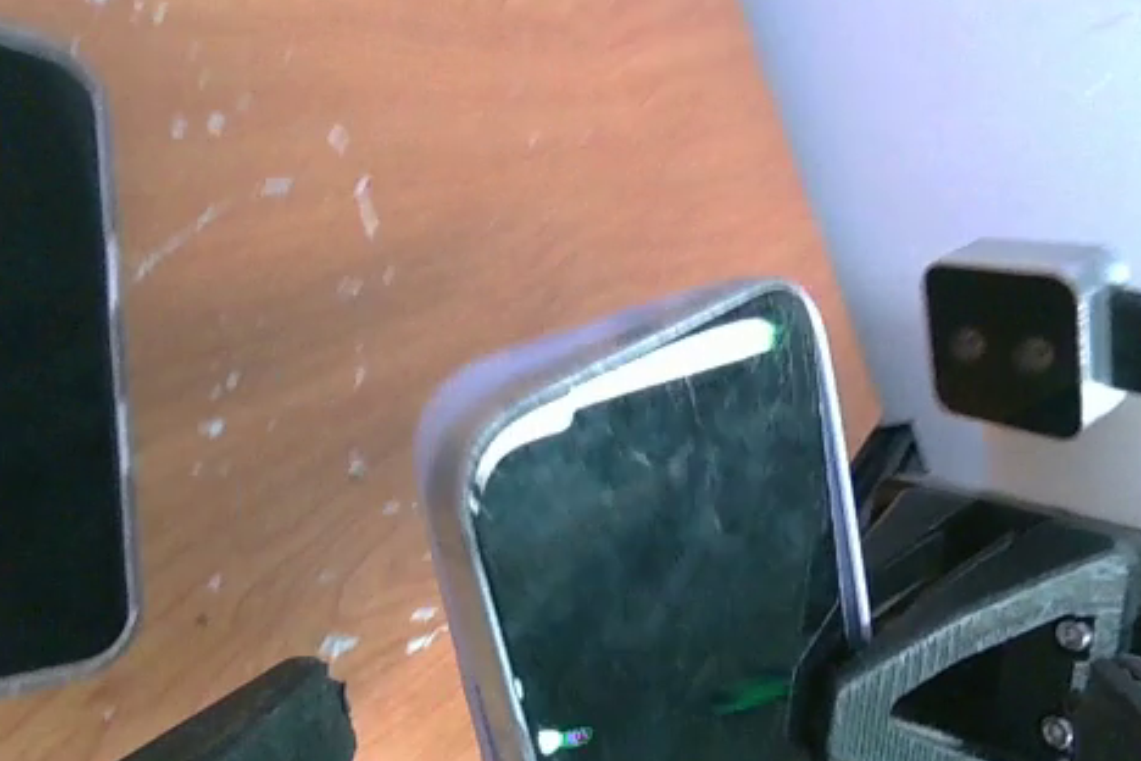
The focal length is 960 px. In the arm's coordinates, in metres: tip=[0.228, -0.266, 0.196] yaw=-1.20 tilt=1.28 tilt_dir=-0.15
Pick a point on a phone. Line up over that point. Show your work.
Phone: pixel (637, 479)
Going straight down, the gripper lands: left of the picture
Error right in the picture ≈ 0.016 m
Error up in the picture ≈ 0.037 m
Picture right, in the arm's axes = (cos(yaw), sin(yaw)) = (cos(-1.20), sin(-1.20)) = (0.362, -0.932)
Picture up, in the arm's axes = (-sin(yaw), cos(yaw)) = (0.932, 0.362)
Move = error right · picture right + error up · picture up = 0.016 · (0.362, -0.932) + 0.037 · (0.932, 0.362) = (0.040, -0.002) m
Goal = tip + move = (0.228, -0.266) + (0.040, -0.002) = (0.268, -0.268) m
Distance to move = √(0.040² + (-0.002)²) = 0.040 m
Already lined up (within 0.02 m)? 0.040 ≥ 0.02, so no
